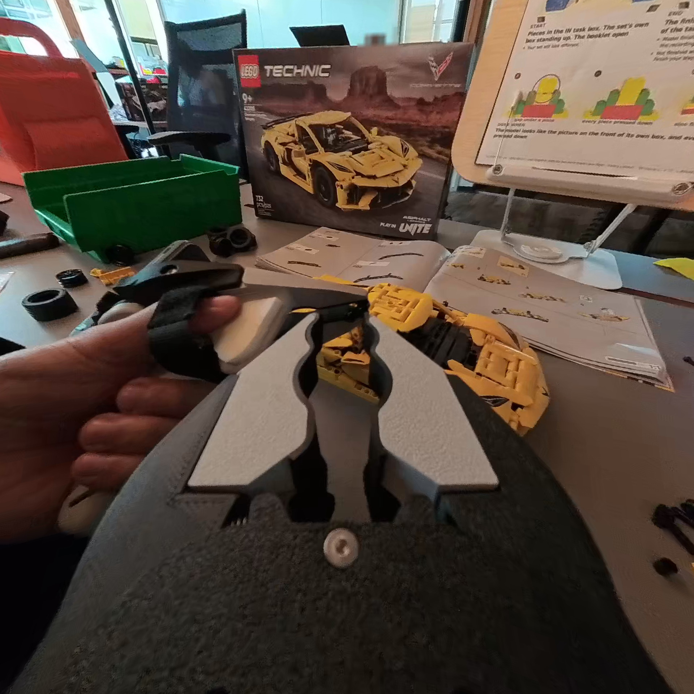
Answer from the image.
Input: What depth would a depth sensor at the camera report for the part-built yellow lego car near [488, 360]?
Output: Roughly 0.247 metres.
Input: From the camera, how far is the stand near [466, 145]?
Output: Roughly 0.420 metres.
Input: Find the real distance, not the image one, between the open booklet near [544, 300] and the stand near [466, 145].
Output: Roughly 0.249 metres.
Input: Find the depth of the open booklet near [544, 300].
Output: Roughly 0.391 metres.
Input: The green bin near [142, 210] or the grey table near [600, 432], farther from camera?
Output: The green bin.
Input: Distance from camera: which is greater, the spot at [144, 447] or the spot at [370, 393]?
Output: The spot at [370, 393].
Input: I'm trying to figure out how much farther back the spot at [83, 32] is than the spot at [434, 210]. Any idea?
Output: Roughly 3.111 metres.
Input: Depth of the spot at [140, 336] from the viewer?
Output: Roughly 0.131 metres.
